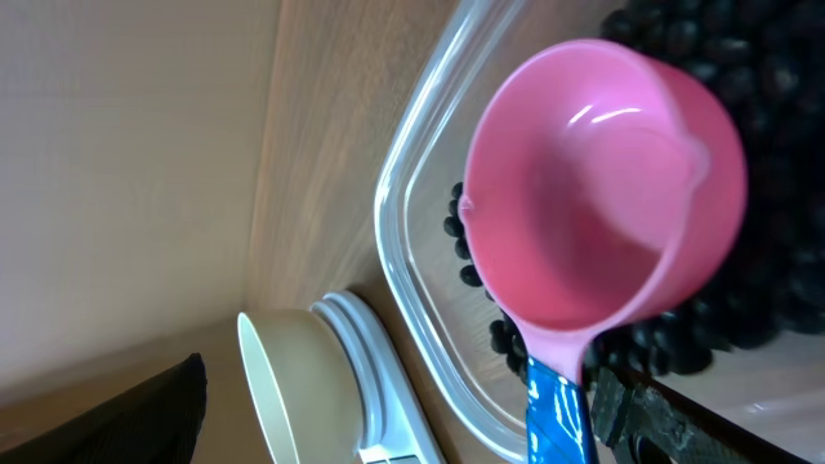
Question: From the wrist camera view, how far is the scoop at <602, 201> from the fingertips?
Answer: about 8.1 centimeters

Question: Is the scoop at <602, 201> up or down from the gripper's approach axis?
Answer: up

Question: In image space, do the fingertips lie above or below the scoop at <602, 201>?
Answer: below

